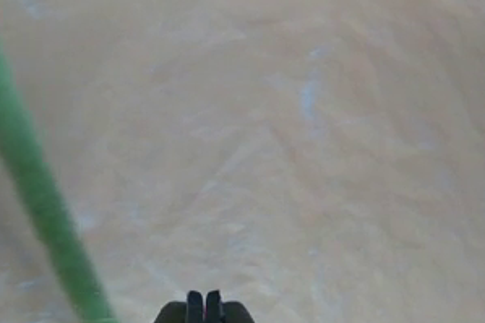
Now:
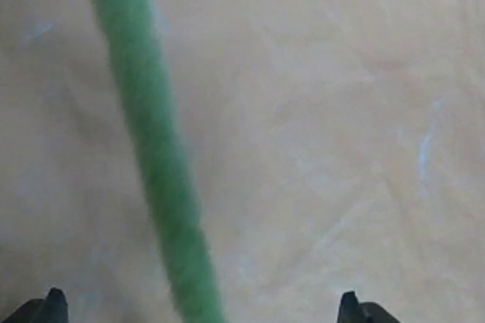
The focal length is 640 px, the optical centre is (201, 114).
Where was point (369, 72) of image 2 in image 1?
[243, 30]
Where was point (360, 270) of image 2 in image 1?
[251, 207]
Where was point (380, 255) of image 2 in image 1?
[274, 193]
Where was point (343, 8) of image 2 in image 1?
out of view
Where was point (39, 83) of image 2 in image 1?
out of view
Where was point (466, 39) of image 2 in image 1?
out of view
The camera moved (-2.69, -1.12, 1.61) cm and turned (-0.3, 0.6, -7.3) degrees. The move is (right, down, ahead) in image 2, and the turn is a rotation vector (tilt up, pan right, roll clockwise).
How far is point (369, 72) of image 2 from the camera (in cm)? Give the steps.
Same point in image 1: (243, 30)
Lens distortion: small
With the camera's turn undone = (243, 30) rotated by (0.3, -0.6, 7.3) degrees = (247, 32)
Parallax in x = 247 - 369 = -122 px
Pixels from centre = 247 - 201 = 46 px
Depth = (focal length × move right - pixels from centre × move ahead) / parallax = (640 × (-2.69) - 46 × 1.61) / (-122) = (-1721.6 - 74.06) / (-122) = -1795.66 / (-122) = 14.7 cm
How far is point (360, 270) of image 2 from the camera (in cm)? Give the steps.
Same point in image 1: (251, 207)
Lens distortion: small
With the camera's turn undone = (251, 207) rotated by (0.3, -0.6, 7.3) degrees = (232, 209)
Parallax in x = 232 - 360 = -128 px
Pixels from centre = 232 - 201 = 31 px
Depth = (focal length × move right - pixels from centre × move ahead) / parallax = (640 × (-2.69) - 31 × 1.61) / (-128) = (-1721.6 - 49.91) / (-128) = -1771.51 / (-128) = 13.8 cm
